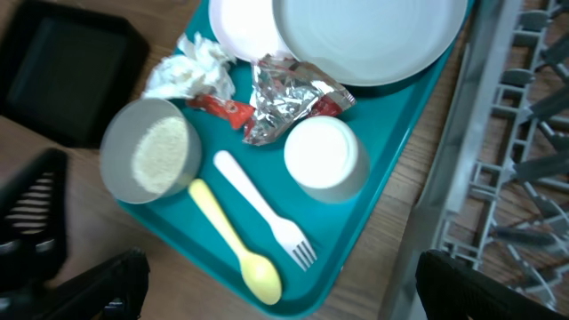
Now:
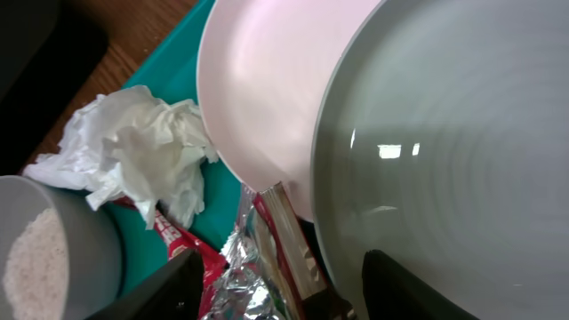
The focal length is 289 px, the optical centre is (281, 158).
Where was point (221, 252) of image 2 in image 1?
[249, 103]
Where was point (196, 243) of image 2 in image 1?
[237, 103]
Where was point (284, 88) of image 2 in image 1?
[255, 24]
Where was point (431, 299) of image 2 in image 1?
on the gripper
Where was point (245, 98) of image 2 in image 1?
[238, 35]
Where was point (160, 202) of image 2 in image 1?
[213, 90]
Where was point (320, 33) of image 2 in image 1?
out of view
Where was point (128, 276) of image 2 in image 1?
[205, 143]
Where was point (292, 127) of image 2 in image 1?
[265, 38]
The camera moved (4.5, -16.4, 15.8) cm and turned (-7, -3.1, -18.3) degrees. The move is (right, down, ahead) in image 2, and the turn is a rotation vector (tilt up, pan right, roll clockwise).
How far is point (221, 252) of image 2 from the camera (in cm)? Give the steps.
In image 1: (249, 103)
Lens distortion: small
Without the rotation = (249, 103) rotated by (7, 3.1, 18.3) degrees = (289, 61)
Disparity in y = 61 - 252 = -191 px
Pixels from centre = 61 - 158 = -97 px
Depth = (focal length × move down - pixels from centre × move ahead) / disparity = (289 × (-16.4) - (-97) × 15.8) / (-191) = (-4739.6 - (-1532.6)) / (-191) = -3207 / (-191) = 16.8 cm
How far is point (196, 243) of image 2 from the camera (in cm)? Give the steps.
In image 1: (237, 103)
Lens distortion: small
Without the rotation = (237, 103) rotated by (7, 3.1, 18.3) degrees = (277, 57)
Disparity in y = 57 - 243 = -186 px
Pixels from centre = 57 - 158 = -101 px
Depth = (focal length × move down - pixels from centre × move ahead) / disparity = (289 × (-16.4) - (-101) × 15.8) / (-186) = (-4739.6 - (-1595.8)) / (-186) = -3143.8 / (-186) = 16.9 cm
